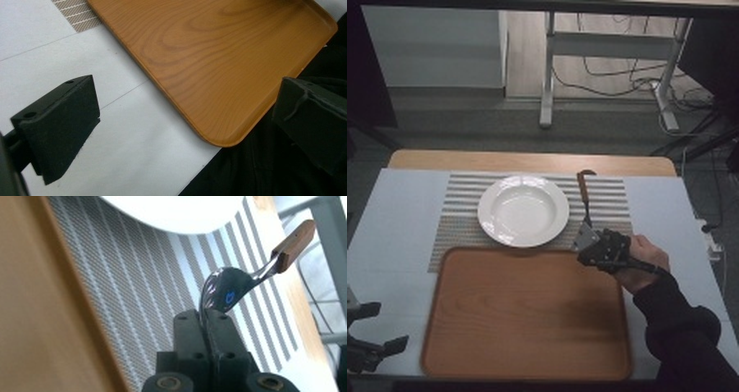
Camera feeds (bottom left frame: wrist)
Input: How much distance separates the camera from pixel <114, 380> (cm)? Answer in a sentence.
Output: Pixel <114, 380> sits about 16.8 centimeters away.
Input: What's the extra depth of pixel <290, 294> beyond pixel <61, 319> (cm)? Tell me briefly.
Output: About 20.6 centimeters.
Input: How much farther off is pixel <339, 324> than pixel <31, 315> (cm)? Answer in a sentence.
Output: Pixel <339, 324> sits 183.8 centimeters further back.
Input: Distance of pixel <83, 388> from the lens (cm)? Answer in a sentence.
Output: The camera is 16.0 centimeters from pixel <83, 388>.
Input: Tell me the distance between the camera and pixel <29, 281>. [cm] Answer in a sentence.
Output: Its depth is about 15.3 centimeters.
